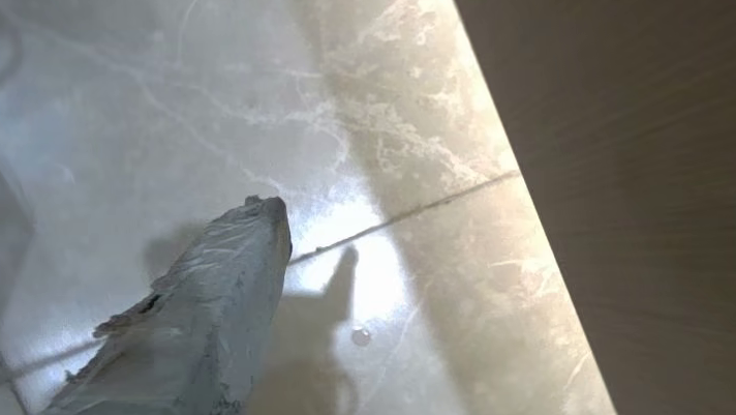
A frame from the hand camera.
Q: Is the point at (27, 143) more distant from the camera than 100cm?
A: no
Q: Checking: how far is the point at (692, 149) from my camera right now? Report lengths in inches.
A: approx. 9.8in
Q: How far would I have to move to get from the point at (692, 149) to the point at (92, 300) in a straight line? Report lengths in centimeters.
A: approx. 50.8cm
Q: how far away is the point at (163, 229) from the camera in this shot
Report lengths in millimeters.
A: approx. 613mm
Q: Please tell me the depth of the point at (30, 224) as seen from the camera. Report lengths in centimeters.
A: approx. 60.4cm
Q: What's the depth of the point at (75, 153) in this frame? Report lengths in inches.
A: approx. 24.1in
